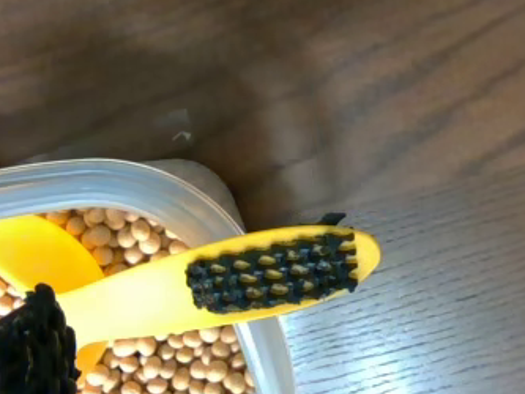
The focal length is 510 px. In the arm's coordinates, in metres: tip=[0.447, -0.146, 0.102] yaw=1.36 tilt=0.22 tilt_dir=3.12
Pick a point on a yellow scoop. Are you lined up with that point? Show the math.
Yellow scoop: pixel (130, 304)
Where the gripper would land: (308, 282)
Offset right in the image ≈ -0.045 m
Offset up in the image ≈ -0.014 m
Image right, in the arm's axes = (cos(yaw), sin(yaw)) = (cos(1.36), sin(1.36)) = (0.209, 0.978)
Image up, in the arm's axes = (-sin(yaw), cos(yaw)) = (-0.978, 0.209)
Move = offset right × image right + offset up × image up = -0.045 × (0.209, 0.978) + (-0.014) × (-0.978, 0.209) = (0.004, -0.047) m
Target = tip + move = (0.447, -0.146) + (0.004, -0.047) = (0.451, -0.193) m
Length of the move = √(0.004² + (-0.047)²) = 0.047 m
Lined up (within 0.02 m)? 0.047 ≥ 0.02, so no
